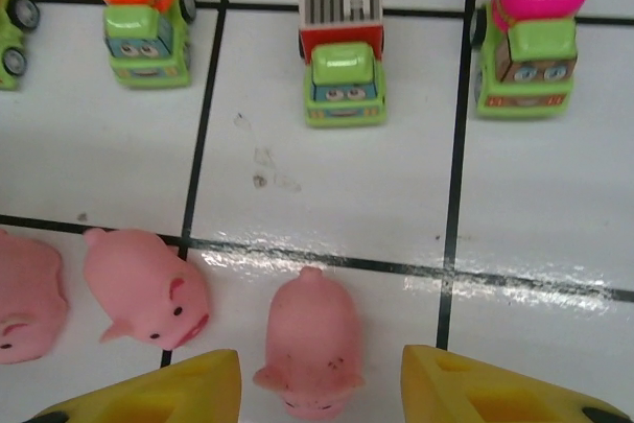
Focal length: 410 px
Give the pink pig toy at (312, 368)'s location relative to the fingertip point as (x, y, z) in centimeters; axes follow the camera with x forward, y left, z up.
(3.4, 0.2, -1.2)

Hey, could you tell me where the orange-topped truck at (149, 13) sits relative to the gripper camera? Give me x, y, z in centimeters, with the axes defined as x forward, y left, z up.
(14.3, 5.6, 7.2)

